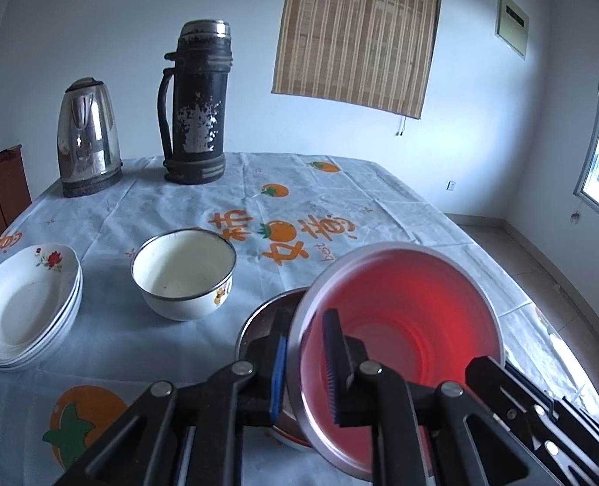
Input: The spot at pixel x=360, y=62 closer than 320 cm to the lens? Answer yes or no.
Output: Yes
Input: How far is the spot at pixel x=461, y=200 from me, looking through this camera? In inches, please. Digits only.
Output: 94.2
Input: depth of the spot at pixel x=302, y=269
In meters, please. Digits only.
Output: 0.323
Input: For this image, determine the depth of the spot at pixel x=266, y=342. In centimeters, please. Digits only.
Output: 9.6
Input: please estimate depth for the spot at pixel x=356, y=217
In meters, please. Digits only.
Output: 0.463
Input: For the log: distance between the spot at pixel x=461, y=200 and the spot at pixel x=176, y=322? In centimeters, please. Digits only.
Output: 286.8
